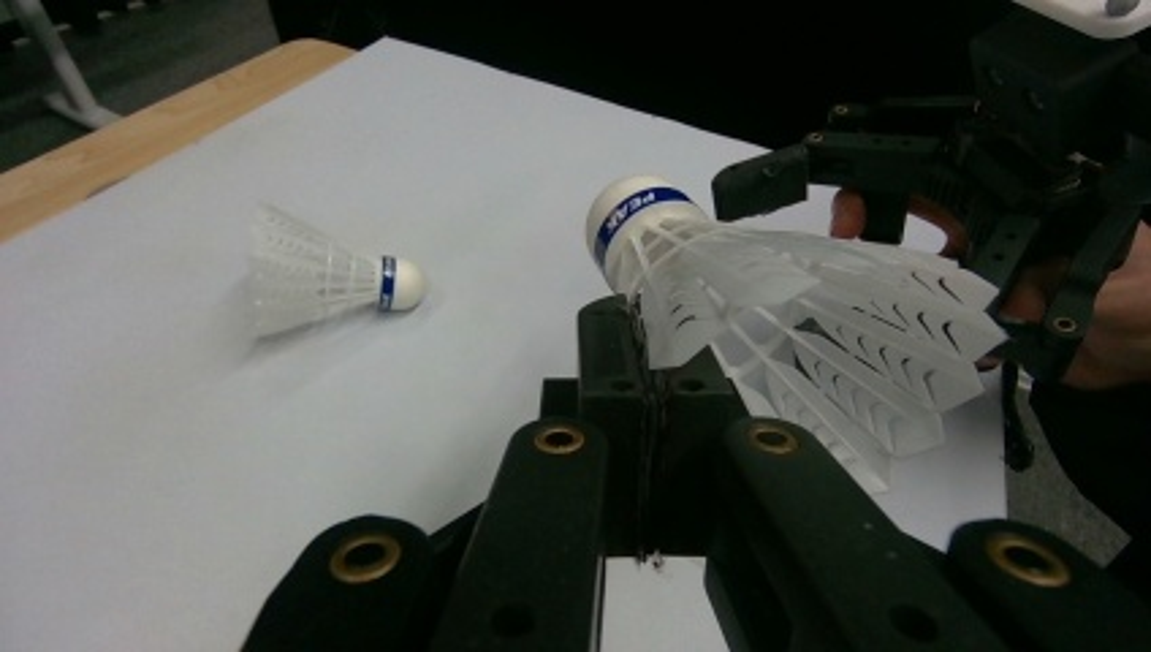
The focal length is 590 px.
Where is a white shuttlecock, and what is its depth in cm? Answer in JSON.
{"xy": [313, 281], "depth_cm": 26.1}
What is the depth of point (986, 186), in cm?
20.4
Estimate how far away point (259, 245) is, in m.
0.24
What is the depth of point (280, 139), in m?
0.40
